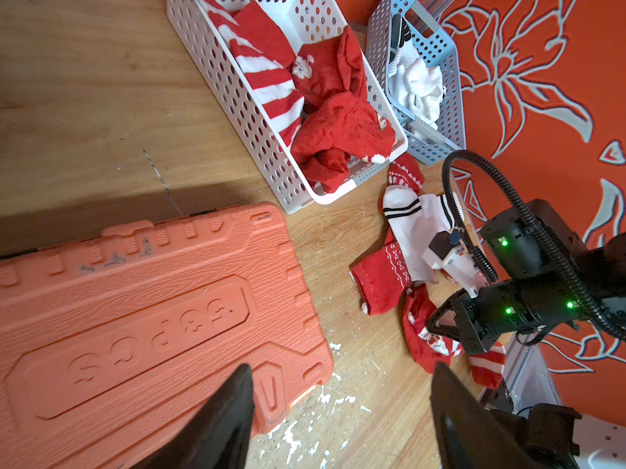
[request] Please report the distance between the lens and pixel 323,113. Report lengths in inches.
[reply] 12.0 inches
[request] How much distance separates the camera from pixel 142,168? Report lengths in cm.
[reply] 28.5 centimeters
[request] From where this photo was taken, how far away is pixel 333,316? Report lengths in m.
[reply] 0.355 meters
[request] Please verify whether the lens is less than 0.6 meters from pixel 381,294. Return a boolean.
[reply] true
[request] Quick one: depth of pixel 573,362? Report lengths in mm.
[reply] 572 millimeters
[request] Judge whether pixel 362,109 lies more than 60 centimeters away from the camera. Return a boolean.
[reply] false
